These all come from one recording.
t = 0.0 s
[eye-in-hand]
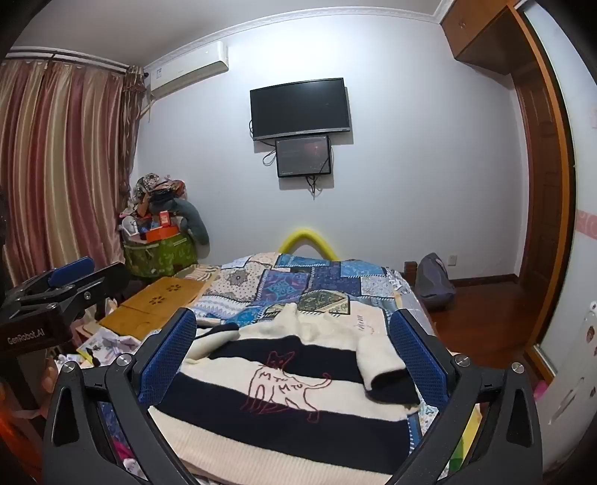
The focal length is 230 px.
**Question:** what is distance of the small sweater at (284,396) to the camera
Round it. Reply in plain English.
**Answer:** 1 foot from the camera.

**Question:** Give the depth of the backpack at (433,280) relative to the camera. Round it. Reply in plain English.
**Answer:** 5 feet or so.

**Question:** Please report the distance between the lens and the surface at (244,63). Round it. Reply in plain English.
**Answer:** Depth: 5 feet.

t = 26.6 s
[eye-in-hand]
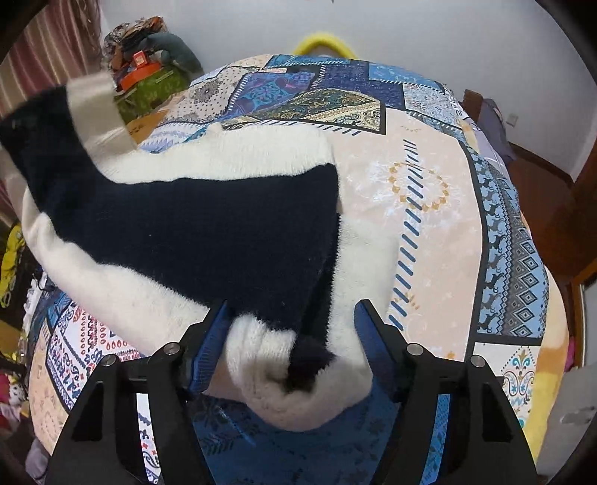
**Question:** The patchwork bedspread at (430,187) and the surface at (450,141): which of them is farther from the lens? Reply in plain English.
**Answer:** The farther one is the surface at (450,141).

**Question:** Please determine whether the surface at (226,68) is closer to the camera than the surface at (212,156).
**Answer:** No.

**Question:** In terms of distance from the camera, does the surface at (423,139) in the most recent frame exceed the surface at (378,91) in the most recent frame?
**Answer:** No.

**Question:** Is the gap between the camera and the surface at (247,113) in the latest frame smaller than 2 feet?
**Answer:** Yes.

